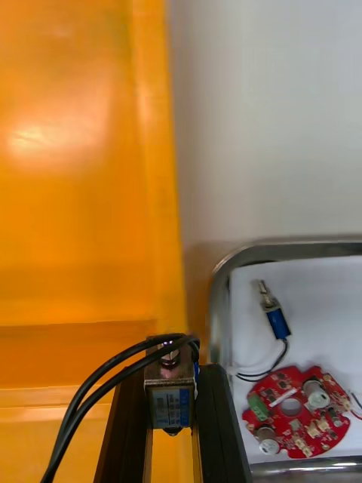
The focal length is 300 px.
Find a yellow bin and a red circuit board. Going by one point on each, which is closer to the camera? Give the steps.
Yellow bin: at (90, 245), depth ≈ 23.2 cm
Red circuit board: at (309, 432), depth ≈ 25.9 cm
Depths: 23.2 < 25.9
Answer: yellow bin
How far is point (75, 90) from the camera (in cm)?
20.2
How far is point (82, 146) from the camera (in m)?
0.211
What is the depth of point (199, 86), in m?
0.202
